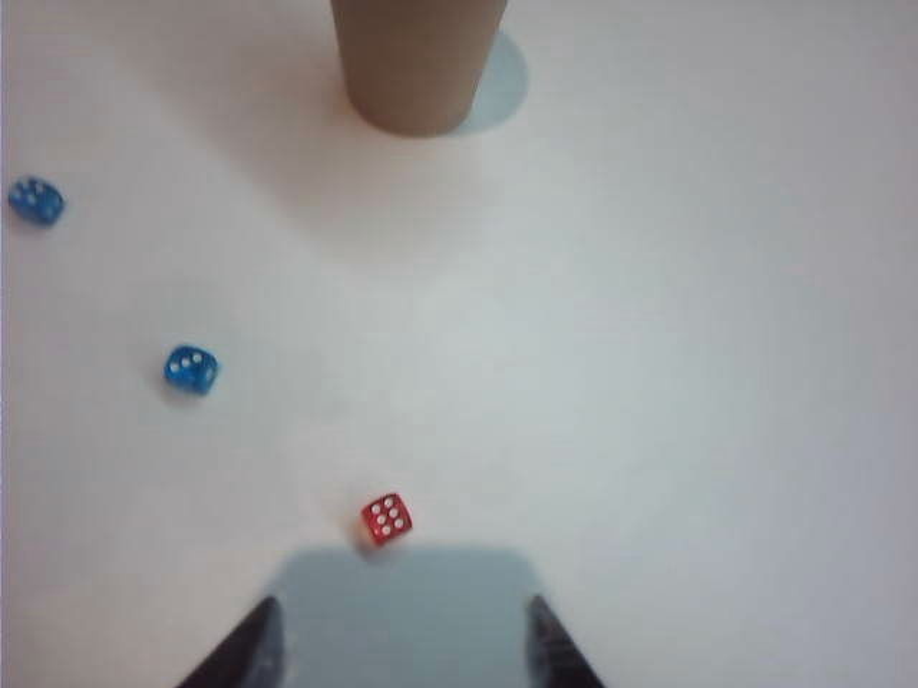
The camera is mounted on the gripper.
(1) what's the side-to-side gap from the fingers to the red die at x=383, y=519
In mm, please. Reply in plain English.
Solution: Measured left/right from the fingertips, the red die at x=383, y=519 sits 16 mm to the left.
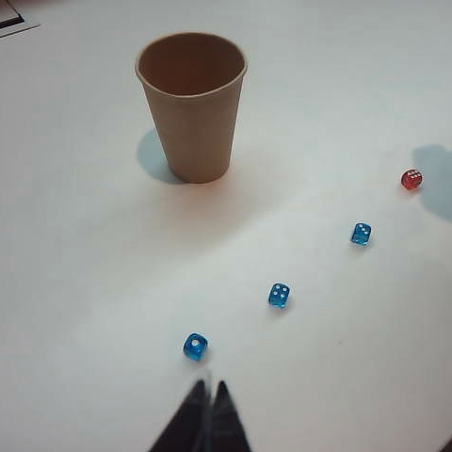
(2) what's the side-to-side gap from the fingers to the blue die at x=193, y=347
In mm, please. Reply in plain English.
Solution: Measured left/right from the fingertips, the blue die at x=193, y=347 sits 26 mm to the left.
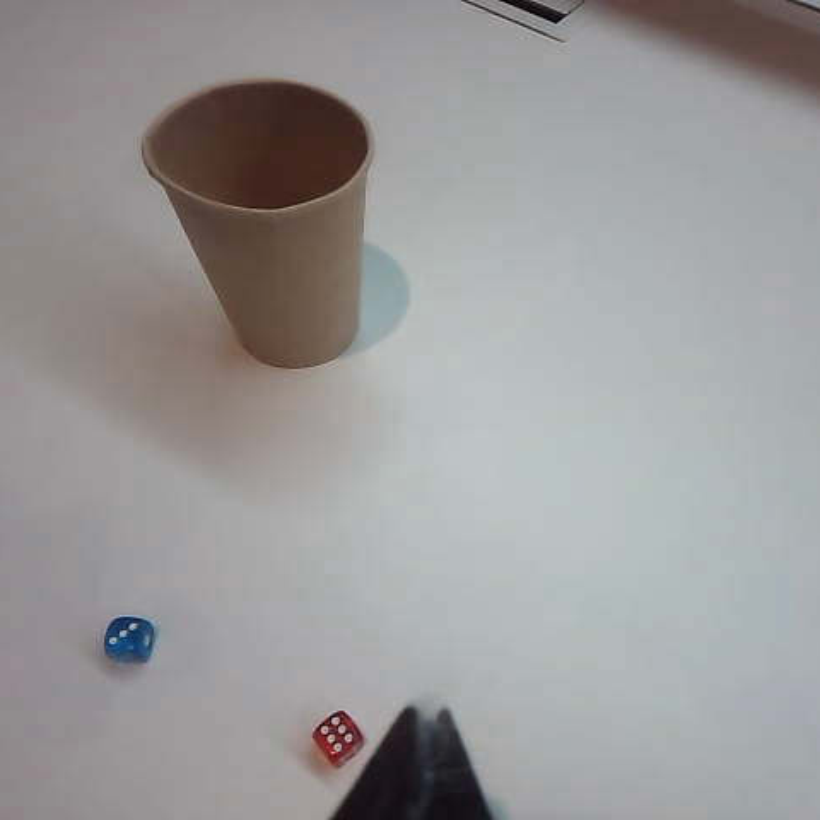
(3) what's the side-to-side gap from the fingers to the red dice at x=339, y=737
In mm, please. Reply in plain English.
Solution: Measured left/right from the fingertips, the red dice at x=339, y=737 sits 41 mm to the left.
